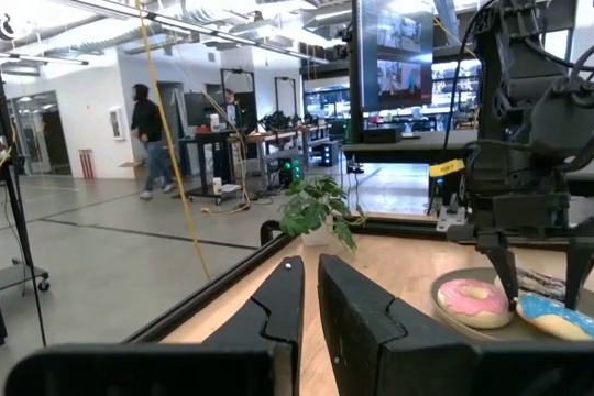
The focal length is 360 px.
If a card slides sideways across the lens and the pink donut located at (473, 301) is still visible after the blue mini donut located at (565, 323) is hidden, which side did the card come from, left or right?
right
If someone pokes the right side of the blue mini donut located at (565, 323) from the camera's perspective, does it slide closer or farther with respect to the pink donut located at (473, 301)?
closer
